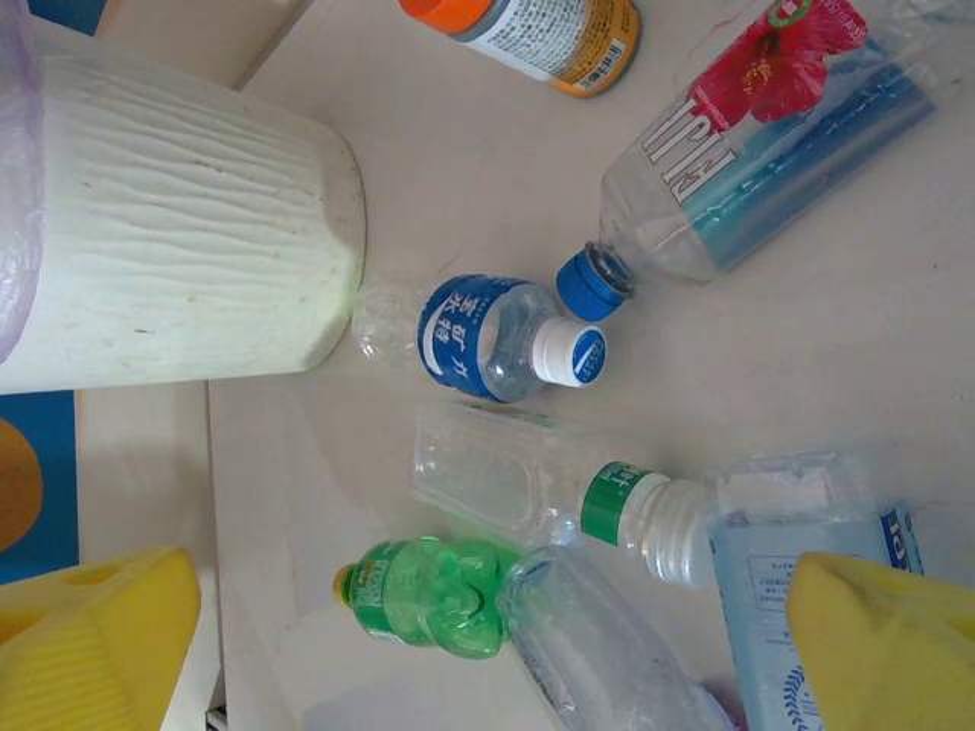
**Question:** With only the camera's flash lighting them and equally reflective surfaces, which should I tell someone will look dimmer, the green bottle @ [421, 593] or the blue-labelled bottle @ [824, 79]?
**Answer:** The green bottle.

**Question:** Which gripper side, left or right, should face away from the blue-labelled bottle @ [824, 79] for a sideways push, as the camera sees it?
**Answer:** Left.

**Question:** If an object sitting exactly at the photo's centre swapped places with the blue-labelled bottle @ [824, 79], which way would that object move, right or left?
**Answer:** Right.

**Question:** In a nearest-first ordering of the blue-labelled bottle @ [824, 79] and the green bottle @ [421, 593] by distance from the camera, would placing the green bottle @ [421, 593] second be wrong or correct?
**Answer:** Correct.

